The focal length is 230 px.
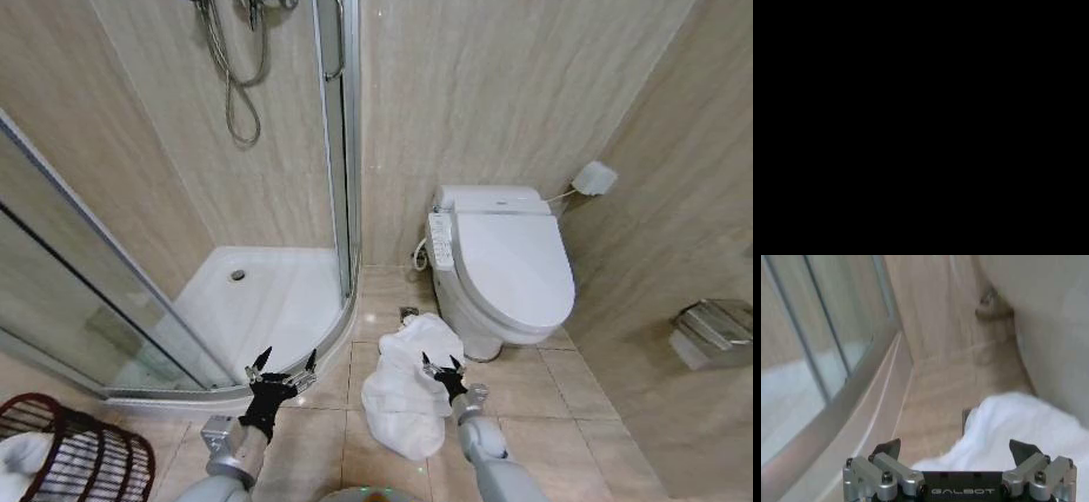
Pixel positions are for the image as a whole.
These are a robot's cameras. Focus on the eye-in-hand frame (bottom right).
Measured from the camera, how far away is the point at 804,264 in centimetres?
53.1

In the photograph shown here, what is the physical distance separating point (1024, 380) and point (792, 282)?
65.8 cm

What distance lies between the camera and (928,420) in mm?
730

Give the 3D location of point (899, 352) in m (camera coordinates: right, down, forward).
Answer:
(-0.102, -0.077, 0.913)

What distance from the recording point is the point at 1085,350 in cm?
32.1

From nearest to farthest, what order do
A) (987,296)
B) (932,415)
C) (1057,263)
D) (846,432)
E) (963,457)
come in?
(1057,263)
(963,457)
(846,432)
(932,415)
(987,296)

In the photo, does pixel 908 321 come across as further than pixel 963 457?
Yes

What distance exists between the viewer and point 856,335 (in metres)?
0.961

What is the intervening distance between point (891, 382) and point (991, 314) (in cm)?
43.1

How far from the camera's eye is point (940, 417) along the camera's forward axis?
722mm

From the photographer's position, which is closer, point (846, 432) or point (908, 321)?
point (846, 432)

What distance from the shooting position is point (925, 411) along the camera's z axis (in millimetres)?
769

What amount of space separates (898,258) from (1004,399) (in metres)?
0.584

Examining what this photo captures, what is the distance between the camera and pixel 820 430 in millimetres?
538

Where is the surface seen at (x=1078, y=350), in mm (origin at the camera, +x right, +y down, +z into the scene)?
(235, -31, 329)

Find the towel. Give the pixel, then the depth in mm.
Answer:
(1033, 424), 457 mm

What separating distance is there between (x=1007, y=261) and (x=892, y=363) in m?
0.557

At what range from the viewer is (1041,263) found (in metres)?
0.296
